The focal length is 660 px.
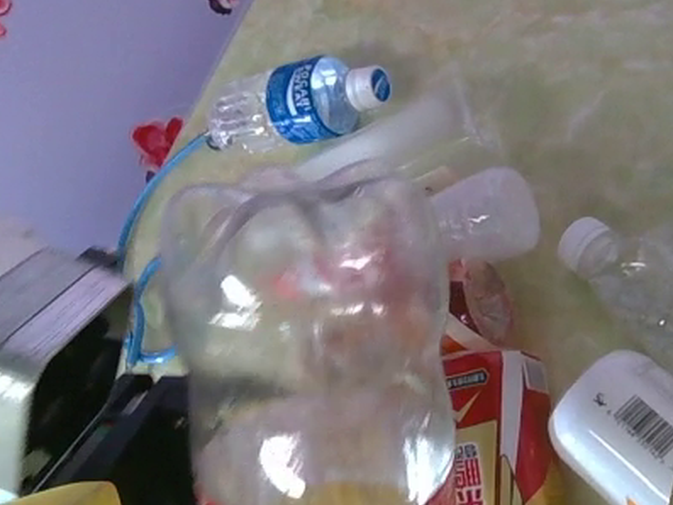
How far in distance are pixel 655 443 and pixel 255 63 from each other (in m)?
0.500

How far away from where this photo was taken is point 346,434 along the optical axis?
136mm

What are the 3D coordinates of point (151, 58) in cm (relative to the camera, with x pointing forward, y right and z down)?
(71.5, -19.6, -20.7)

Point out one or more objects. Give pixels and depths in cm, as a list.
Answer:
- red-labelled bottle [319, 492]: 13.5 cm

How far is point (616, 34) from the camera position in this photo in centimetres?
41.8

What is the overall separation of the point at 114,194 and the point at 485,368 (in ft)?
1.754

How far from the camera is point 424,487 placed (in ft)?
0.464

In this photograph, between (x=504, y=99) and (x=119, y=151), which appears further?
(x=119, y=151)

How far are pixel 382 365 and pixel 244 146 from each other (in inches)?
18.35

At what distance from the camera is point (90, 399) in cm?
16.4

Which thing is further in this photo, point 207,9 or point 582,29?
point 207,9

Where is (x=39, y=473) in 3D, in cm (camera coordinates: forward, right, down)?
(14.9, -6.5, 4.8)

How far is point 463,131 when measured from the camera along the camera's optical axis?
16.12 inches

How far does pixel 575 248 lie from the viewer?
0.363 meters

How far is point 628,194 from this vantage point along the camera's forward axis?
383mm

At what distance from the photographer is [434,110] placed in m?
0.428

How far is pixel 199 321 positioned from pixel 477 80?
386mm

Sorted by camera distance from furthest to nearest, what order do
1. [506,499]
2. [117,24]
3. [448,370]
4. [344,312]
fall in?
[117,24]
[448,370]
[506,499]
[344,312]
